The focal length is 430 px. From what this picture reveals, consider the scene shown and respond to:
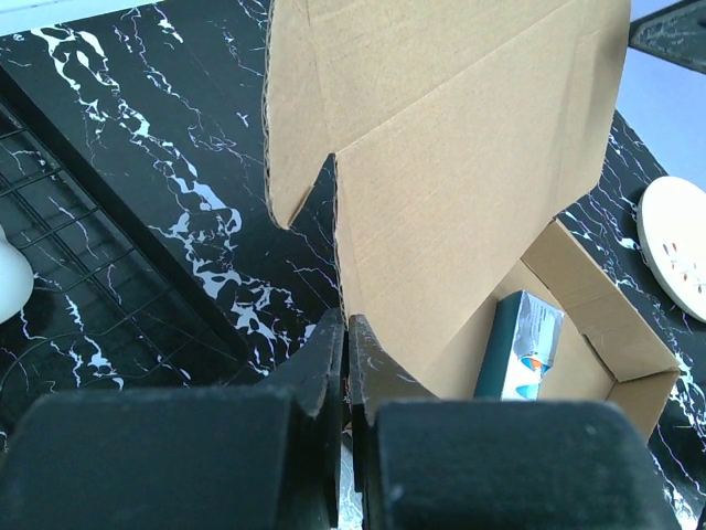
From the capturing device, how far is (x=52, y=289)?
0.275 metres

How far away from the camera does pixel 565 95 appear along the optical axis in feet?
0.947

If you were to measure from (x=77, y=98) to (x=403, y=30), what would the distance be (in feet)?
0.940

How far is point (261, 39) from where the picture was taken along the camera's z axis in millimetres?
406

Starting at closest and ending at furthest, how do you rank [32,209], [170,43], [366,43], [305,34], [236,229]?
[305,34] → [366,43] → [32,209] → [236,229] → [170,43]

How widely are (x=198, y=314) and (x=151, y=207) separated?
8.8 centimetres

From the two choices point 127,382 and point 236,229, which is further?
point 236,229

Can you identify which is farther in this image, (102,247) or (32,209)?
(102,247)

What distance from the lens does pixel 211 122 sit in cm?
35.8

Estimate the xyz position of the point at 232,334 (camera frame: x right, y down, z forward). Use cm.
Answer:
(-8.7, 4.6, 30.6)

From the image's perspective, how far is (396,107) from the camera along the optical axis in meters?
0.161

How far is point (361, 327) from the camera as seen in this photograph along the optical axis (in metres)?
0.123

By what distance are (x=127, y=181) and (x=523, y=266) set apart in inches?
14.53

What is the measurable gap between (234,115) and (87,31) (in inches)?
5.04

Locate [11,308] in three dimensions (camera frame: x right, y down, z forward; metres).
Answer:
(-0.190, 0.022, 0.235)

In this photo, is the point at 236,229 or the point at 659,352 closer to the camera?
the point at 236,229

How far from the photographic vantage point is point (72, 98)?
0.319m

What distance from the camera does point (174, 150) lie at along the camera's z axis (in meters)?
0.337

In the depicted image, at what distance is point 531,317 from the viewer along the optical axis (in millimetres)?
367

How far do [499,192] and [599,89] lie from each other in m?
0.156

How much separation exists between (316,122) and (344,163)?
0.086ft

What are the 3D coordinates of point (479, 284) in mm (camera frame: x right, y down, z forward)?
(81, 10, 280)

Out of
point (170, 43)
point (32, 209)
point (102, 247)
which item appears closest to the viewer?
point (32, 209)
